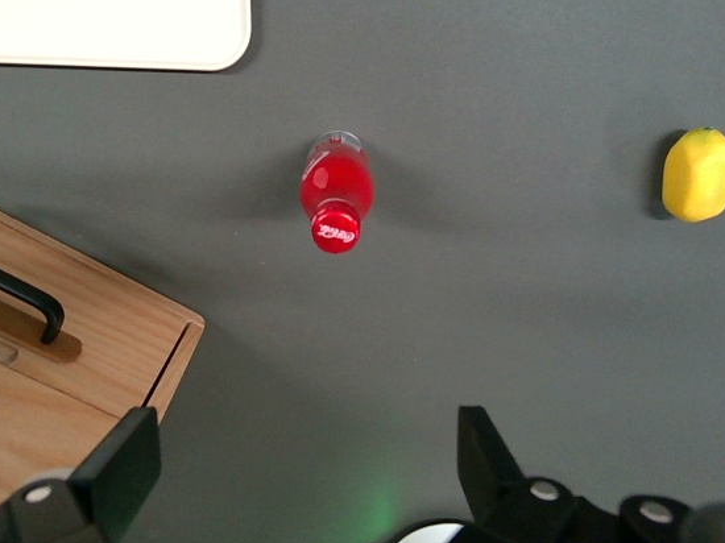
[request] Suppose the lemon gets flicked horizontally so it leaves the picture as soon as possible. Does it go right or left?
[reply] right
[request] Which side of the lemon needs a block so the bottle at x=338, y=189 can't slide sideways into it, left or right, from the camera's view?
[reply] left
